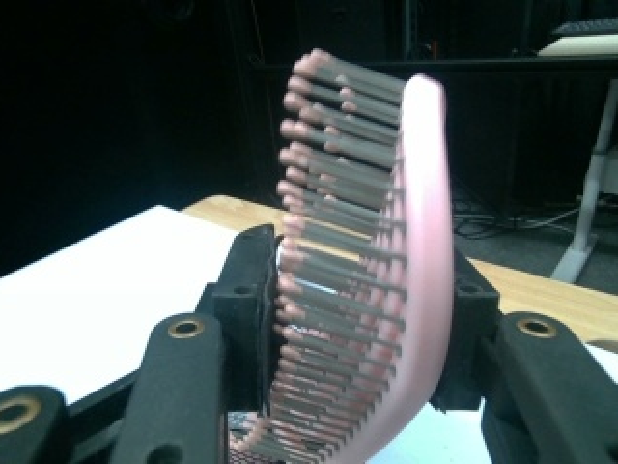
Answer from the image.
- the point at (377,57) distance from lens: 135 centimeters
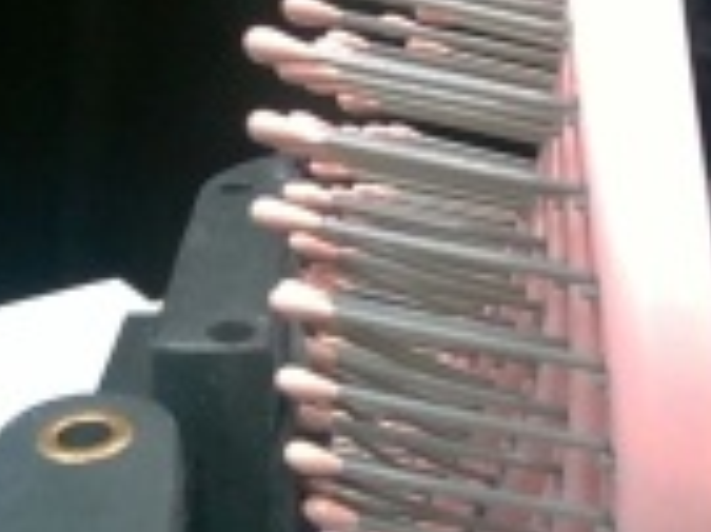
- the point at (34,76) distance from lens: 136 centimeters
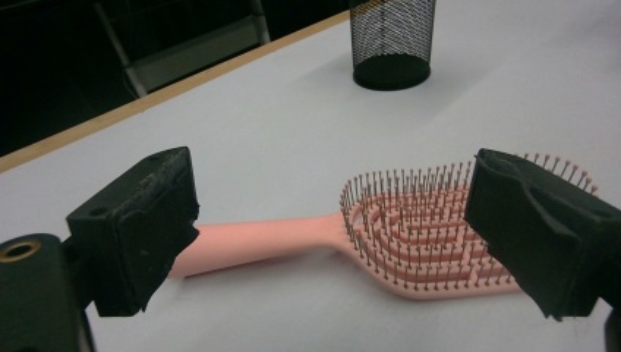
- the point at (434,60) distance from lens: 37 centimeters
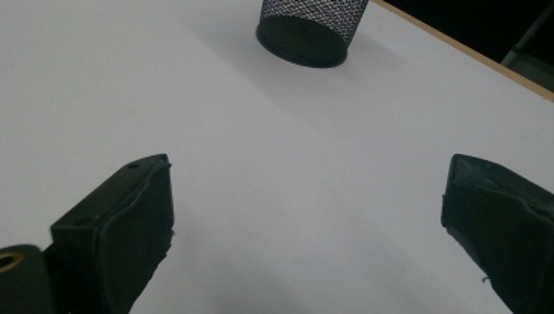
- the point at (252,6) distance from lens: 33 centimeters
